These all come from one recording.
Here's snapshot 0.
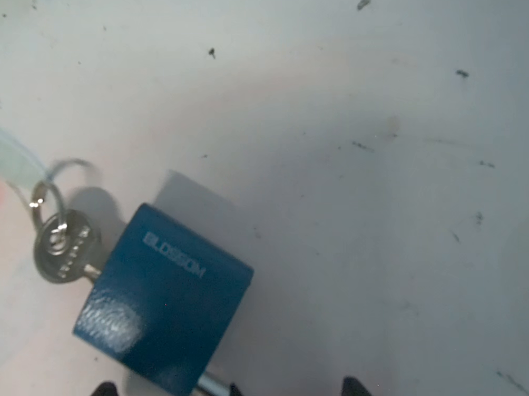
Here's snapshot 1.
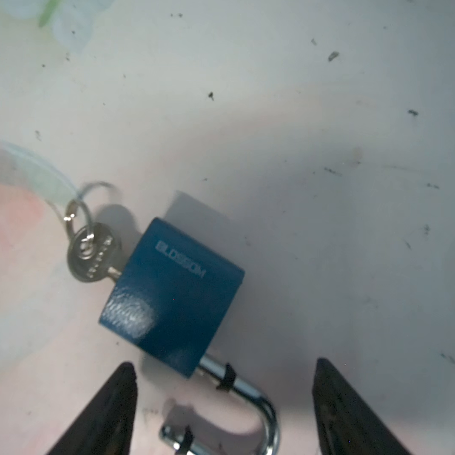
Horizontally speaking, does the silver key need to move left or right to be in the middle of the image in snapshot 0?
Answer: right
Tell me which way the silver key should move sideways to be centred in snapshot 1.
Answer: right
